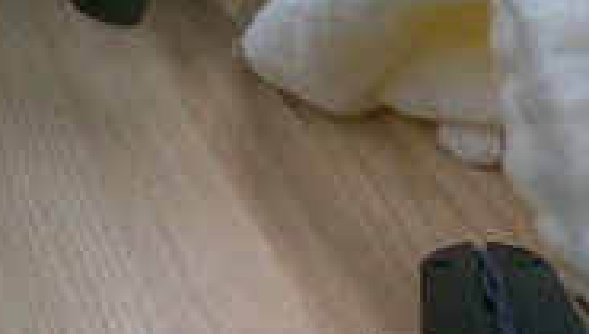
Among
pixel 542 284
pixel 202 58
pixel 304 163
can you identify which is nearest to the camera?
pixel 542 284

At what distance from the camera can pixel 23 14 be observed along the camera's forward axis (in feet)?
0.78

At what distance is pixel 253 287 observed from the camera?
15.0 cm

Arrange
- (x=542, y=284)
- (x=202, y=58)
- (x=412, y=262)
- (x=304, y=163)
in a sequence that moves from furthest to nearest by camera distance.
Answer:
(x=202, y=58)
(x=304, y=163)
(x=412, y=262)
(x=542, y=284)

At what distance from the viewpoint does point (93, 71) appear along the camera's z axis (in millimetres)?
212

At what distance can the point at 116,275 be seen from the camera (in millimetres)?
165

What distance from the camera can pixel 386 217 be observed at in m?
0.15

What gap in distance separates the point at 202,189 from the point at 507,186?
7.2 cm

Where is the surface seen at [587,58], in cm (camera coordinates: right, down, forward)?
(4.9, -1.9, 11.3)

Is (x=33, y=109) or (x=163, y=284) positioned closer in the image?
(x=163, y=284)

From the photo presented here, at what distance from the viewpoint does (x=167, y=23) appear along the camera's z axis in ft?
0.70

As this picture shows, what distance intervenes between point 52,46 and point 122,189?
0.07 m

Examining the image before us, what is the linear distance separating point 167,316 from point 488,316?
87mm

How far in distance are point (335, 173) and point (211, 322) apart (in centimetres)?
4.3

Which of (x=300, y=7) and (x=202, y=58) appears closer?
(x=300, y=7)

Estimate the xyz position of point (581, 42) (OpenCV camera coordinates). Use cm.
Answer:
(4.8, -2.1, 11.3)

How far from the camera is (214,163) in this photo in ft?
0.57

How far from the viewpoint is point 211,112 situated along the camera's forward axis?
0.19m

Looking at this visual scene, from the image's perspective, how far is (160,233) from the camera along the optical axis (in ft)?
0.55

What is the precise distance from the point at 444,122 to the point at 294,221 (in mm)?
41

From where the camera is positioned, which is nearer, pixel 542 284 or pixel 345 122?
pixel 542 284

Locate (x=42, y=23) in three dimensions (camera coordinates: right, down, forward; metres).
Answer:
(-0.074, -0.042, 0.232)
